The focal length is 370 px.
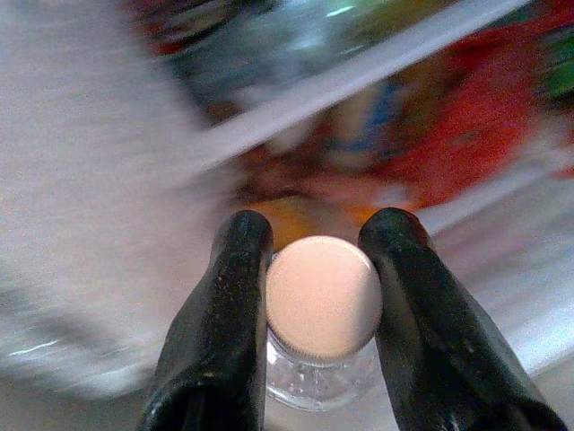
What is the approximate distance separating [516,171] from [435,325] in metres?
0.424

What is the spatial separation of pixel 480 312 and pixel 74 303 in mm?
147

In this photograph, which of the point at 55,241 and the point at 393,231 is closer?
the point at 393,231

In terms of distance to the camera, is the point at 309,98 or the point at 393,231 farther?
the point at 309,98

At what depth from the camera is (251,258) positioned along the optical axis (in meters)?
0.080

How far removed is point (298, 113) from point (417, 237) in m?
0.193

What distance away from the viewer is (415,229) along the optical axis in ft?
0.295

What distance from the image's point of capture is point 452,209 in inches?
16.80

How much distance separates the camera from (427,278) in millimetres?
71

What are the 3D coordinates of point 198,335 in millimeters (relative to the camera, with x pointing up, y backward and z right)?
(-20, -59, -15)

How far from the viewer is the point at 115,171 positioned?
6.68 inches

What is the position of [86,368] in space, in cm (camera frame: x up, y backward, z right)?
(-7.2, -16.9, -9.4)

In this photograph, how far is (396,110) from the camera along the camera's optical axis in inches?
16.37

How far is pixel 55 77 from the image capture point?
149 mm

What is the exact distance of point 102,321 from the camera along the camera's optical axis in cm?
15.8

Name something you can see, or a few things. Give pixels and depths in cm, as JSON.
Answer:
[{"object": "pale cap", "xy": [323, 297], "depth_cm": 8.3}]

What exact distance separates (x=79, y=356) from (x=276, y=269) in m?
0.130

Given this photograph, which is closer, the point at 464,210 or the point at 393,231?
the point at 393,231
